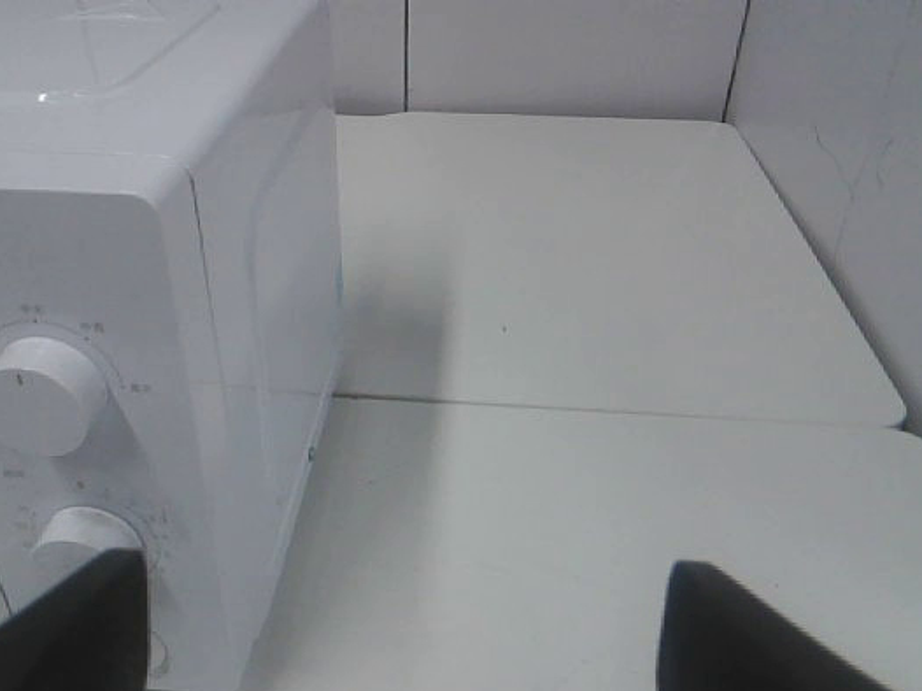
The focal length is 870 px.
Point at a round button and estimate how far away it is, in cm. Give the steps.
Pixel: (41, 395)
Endpoints: (11, 446), (71, 345)
Apparent size = √((71 - 11)² + (446 - 345)²) = 117 px
True size ≈ 4.0 cm
Distance from the camera = focal length × true size / apparent size = 870 × 4.0 / 117 = 29.7 cm
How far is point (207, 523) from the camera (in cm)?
32.9
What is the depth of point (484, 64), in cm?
100.7
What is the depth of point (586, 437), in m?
0.554
